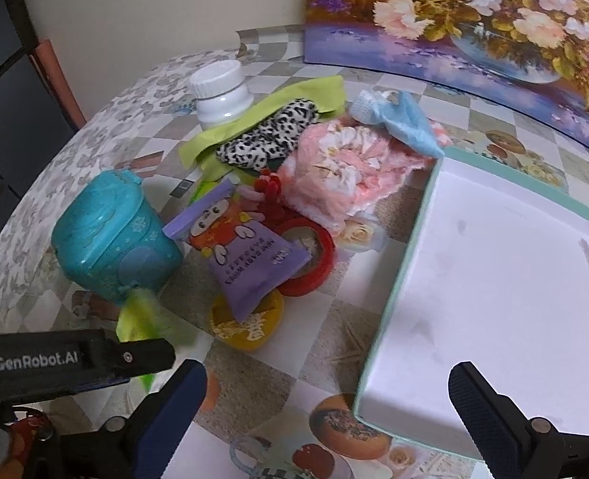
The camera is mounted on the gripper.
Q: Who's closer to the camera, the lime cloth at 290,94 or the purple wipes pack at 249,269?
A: purple wipes pack
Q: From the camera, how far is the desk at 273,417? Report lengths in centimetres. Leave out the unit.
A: 15.9
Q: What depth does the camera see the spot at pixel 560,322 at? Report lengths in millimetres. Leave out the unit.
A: 147
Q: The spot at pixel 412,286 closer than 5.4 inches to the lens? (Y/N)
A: N.
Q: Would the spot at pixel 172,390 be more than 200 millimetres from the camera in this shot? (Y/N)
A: N.
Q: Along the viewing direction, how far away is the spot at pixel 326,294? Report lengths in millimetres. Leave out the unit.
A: 201
